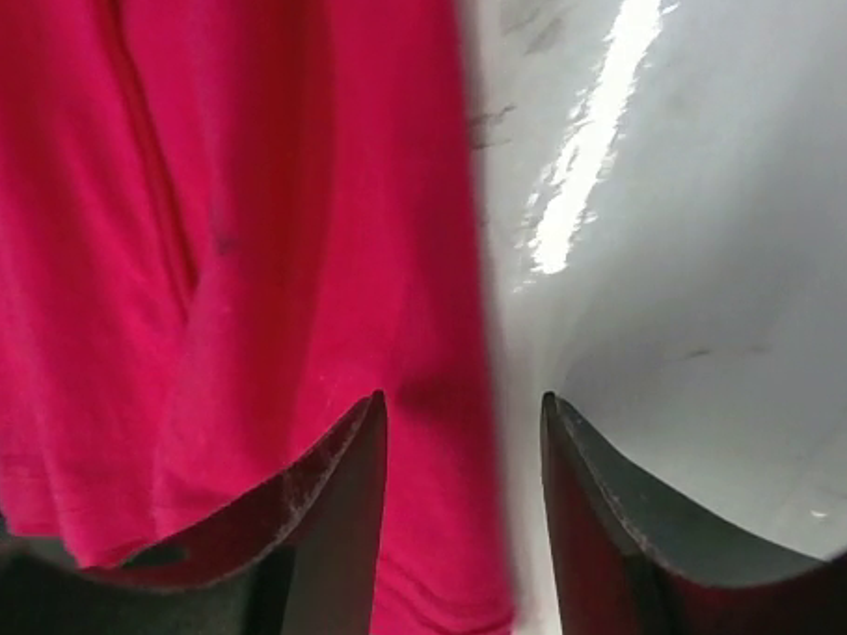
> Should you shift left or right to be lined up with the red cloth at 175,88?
left
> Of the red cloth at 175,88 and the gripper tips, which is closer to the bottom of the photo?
the gripper tips
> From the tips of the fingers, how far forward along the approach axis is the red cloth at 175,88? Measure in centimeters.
6.6 centimeters
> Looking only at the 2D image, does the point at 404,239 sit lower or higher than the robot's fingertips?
higher
